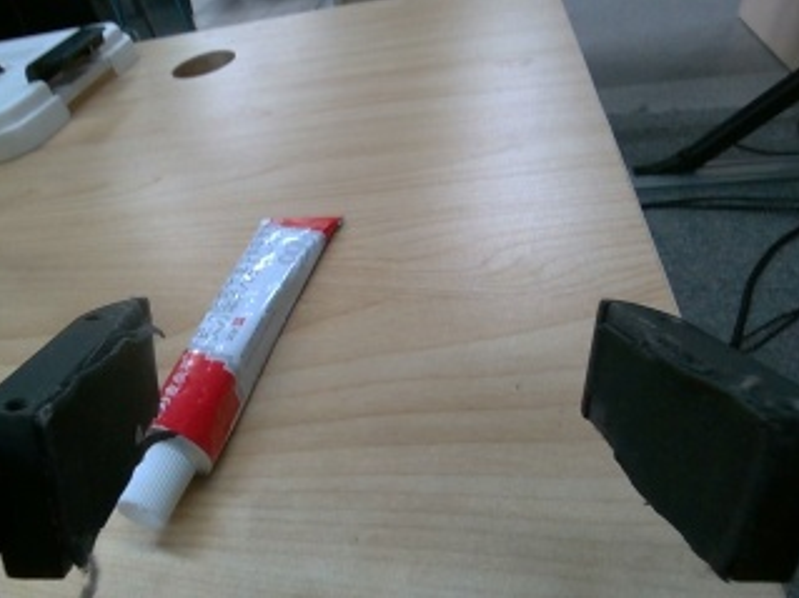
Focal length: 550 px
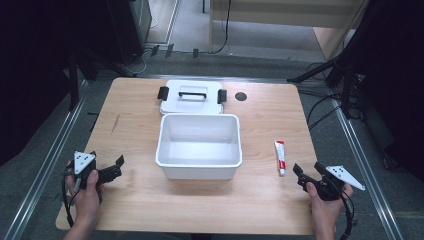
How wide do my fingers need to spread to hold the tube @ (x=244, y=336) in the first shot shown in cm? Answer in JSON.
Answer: {"value_cm": 2.2}
